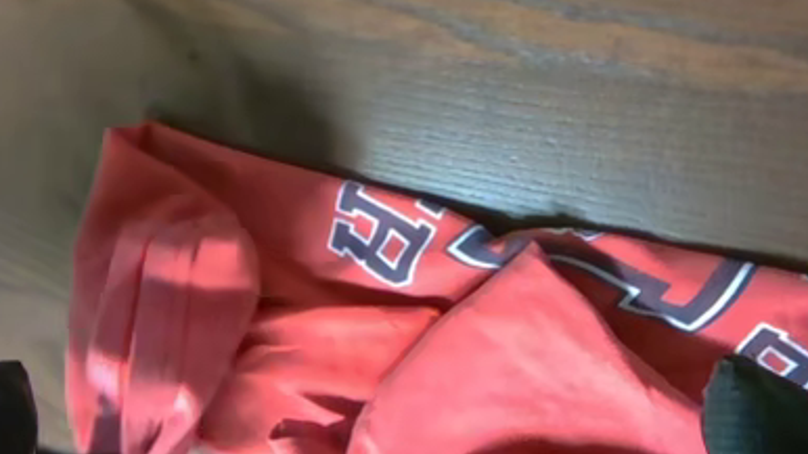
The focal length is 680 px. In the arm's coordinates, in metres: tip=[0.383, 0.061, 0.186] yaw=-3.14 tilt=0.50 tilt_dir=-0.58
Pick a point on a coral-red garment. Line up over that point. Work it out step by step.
Coral-red garment: at (451, 375)
Spot straight below the gripper: (570, 183)
Error right in the image ≈ -0.038 m
Error up in the image ≈ -0.077 m
Image right, in the arm's axes = (cos(yaw), sin(yaw)) = (cos(-3.14), sin(-3.14)) = (-1.000, -0.002)
Image up, in the arm's axes = (-sin(yaw), cos(yaw)) = (0.002, -1.000)
Move = error right × image right + error up × image up = -0.038 × (-1.000, -0.002) + (-0.077) × (0.002, -1.000) = (0.038, 0.077) m
New position = tip + move = (0.383, 0.061) + (0.038, 0.077) = (0.421, 0.138) m
Length of the move = √(0.038² + 0.077²) = 0.086 m
Lined up to begin with (within 0.02 m)? 0.086 ≥ 0.02, so no
